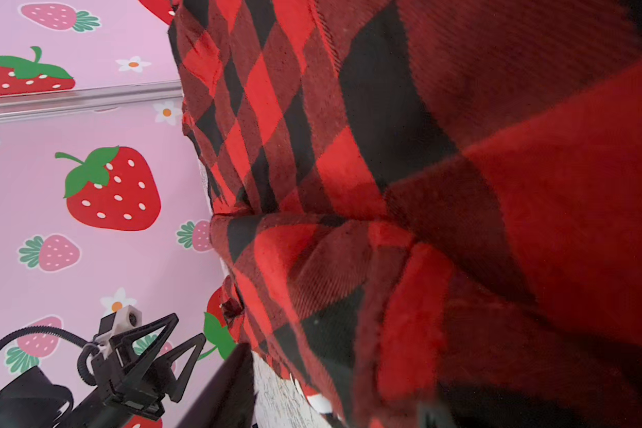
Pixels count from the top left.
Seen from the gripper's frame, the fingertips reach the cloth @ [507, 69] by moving 0.03 meters to the right, 0.07 meters up and 0.01 meters forward.
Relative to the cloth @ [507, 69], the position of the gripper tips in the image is lower.
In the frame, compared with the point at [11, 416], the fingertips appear higher.
